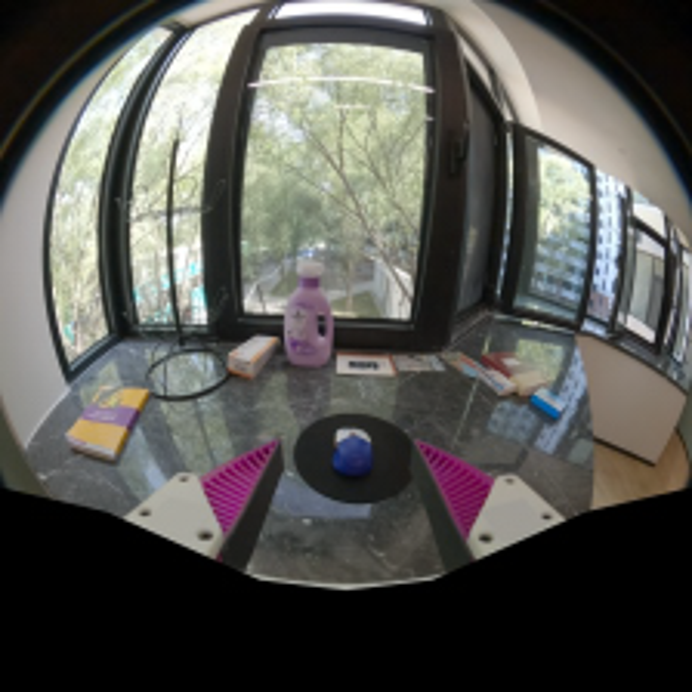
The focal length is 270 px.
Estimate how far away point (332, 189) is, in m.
0.682
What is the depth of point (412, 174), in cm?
67.0
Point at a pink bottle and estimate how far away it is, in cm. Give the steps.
Position in the image: (307, 313)
Edges: (308, 261), (308, 366)
Span in pixels = 366 - 261 = 105 px
Actual span ≈ 26.9 cm
Depth = focal length · actual span / span in pixels = 270 · 26.9 / 105 = 69.2 cm
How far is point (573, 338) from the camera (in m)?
1.142
